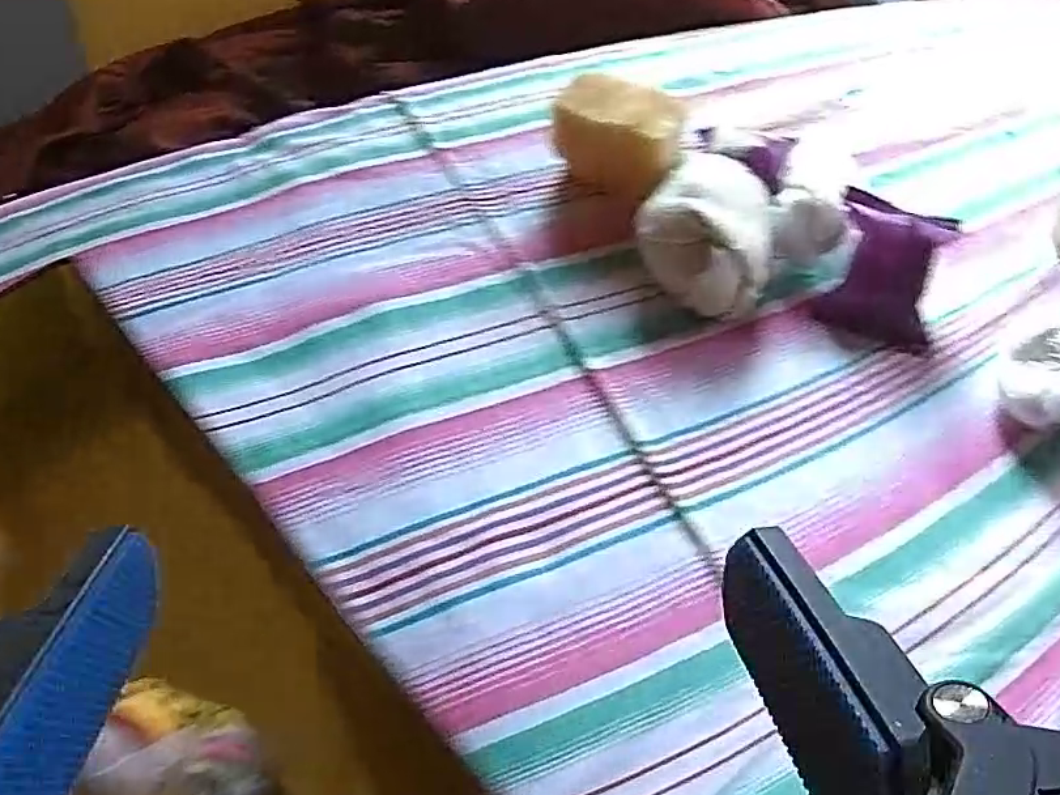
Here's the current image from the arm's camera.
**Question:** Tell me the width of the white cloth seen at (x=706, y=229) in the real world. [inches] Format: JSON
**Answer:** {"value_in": 2.2}

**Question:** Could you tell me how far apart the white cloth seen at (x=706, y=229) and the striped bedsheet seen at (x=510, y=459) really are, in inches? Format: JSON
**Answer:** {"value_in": 4.7}

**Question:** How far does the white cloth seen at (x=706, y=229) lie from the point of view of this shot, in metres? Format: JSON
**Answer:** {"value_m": 0.302}

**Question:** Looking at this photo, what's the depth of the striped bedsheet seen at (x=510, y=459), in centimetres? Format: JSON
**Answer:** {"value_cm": 27.3}

